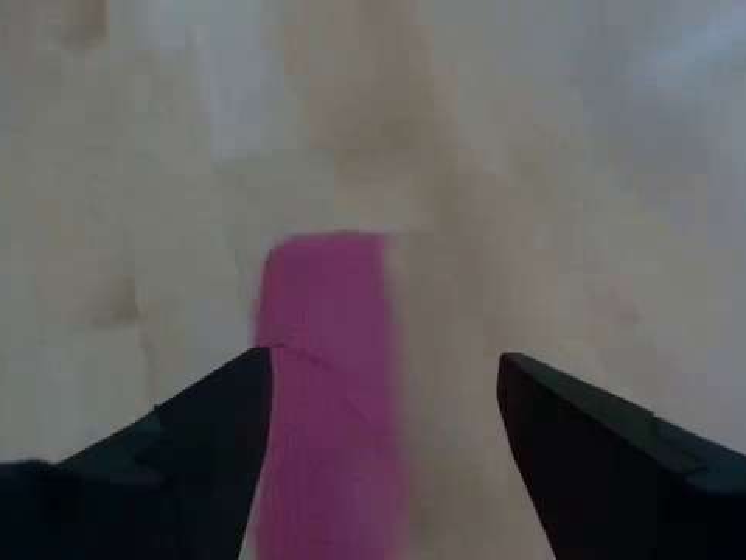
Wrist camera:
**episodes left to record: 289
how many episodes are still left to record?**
There are 289 episodes left to record.

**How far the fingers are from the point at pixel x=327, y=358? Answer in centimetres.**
Approximately 8.6 centimeters.

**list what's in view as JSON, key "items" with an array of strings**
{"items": ["magenta strip", "left gripper finger", "right gripper finger", "pale wood-look surface"]}

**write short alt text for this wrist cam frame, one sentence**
Two dark gripper fingers over a pale wood-look surface, with a flat magenta strip between them partly behind the left finger.

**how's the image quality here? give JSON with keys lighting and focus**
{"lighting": "dim", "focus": "soft, blurry"}

